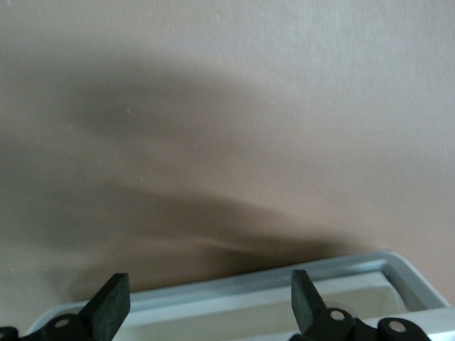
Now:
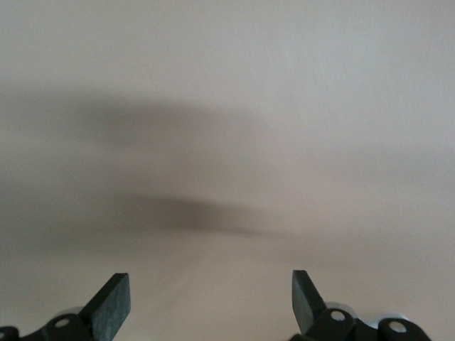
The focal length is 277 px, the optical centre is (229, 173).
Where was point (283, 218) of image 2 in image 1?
[246, 68]
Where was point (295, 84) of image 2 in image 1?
out of view
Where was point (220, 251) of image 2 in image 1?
[144, 112]
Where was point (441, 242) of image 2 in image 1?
out of view
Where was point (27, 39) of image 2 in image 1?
out of view
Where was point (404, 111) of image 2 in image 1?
out of view
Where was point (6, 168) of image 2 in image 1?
out of view
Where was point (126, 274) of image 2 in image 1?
on the gripper
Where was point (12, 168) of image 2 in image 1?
out of view
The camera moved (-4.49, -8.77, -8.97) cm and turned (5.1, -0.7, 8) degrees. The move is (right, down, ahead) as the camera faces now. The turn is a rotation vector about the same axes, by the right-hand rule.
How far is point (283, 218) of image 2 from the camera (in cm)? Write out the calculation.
In image 1: (246, 68)
Lens distortion: small
Without the rotation = (246, 68) rotated by (-5.1, 0.7, -8) degrees = (236, 94)
Shift in y = 94 - 218 = -124 px
Pixels from centre = 94 - 173 = -79 px
Depth = (focal length * move down - pixels from centre * move ahead) / shift = (277 * (-8.77) - (-79) * (-8.97)) / (-124) = (-2429.29 - 708.63) / (-124) = -3137.92 / (-124) = 25.3 cm
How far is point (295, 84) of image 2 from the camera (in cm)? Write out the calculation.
In image 1: out of view, so can't triangulate
Depth by eye ≈ 21.6 cm
